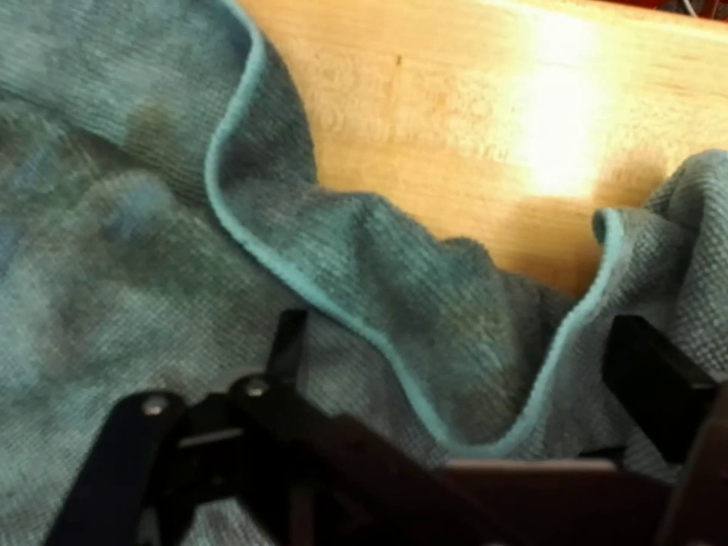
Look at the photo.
Question: Estimate, in the real 3D scene, the distance from point (460, 168) to the towel at pixel (62, 304).
Answer: Approximately 12.6 centimetres.

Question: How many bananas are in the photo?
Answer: There are no bananas in the photo.

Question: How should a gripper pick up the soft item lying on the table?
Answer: Pinch a raised fold or the loose edge between the fingers, then lift gently.

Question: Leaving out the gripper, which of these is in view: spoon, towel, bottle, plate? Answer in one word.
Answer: Towel

Question: Quick one: depth of point (287, 162)?
Answer: I'd say 16.9 centimetres.

